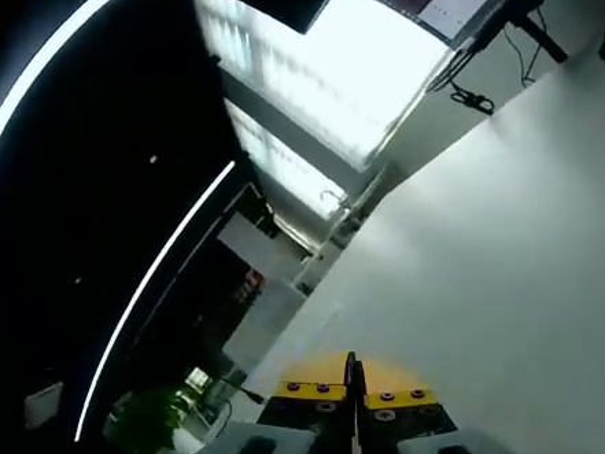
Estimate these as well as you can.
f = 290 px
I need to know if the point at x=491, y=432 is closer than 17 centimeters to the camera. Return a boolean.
True

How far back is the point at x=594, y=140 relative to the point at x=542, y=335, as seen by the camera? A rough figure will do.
Approx. 3 centimeters.

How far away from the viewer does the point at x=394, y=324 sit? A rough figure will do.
Approx. 27 centimeters.

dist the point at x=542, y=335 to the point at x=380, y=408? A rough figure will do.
Approx. 10 centimeters.

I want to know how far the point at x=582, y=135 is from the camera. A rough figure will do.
Approx. 15 centimeters.

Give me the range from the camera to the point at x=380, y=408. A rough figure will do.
Approx. 7 centimeters.

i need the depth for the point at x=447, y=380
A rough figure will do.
Approx. 15 centimeters.

